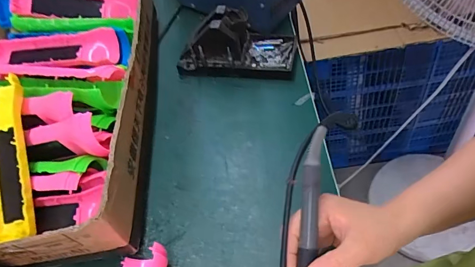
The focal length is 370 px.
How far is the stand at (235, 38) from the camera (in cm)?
49.5
